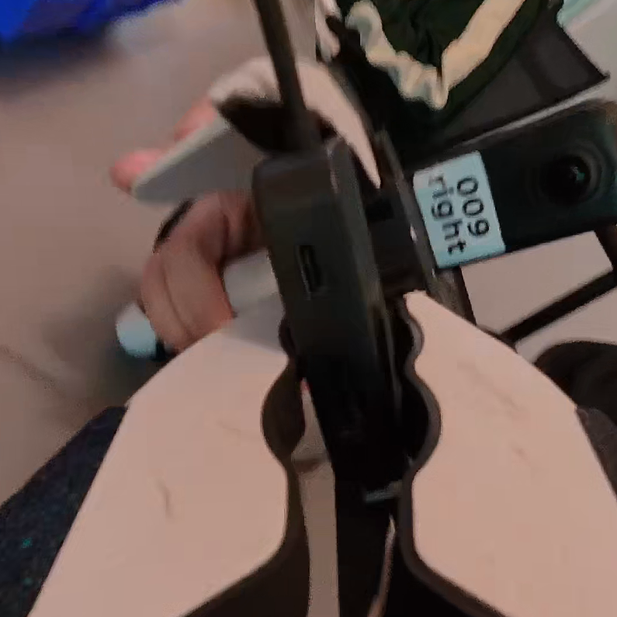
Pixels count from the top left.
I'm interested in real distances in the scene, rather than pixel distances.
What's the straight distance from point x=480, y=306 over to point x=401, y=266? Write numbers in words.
Three thousand sixty-four millimetres.
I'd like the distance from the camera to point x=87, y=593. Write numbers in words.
Sixty-seven millimetres.
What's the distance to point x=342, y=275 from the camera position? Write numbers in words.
One hundred millimetres.
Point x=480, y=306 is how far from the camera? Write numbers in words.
Three thousand one hundred forty-nine millimetres.
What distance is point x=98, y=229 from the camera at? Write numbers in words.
Two hundred eighty-nine millimetres.
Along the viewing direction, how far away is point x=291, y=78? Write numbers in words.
One hundred eleven millimetres.
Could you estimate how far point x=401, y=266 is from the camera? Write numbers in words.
Two hundred twelve millimetres.
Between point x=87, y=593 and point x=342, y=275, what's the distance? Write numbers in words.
Fifty-seven millimetres.
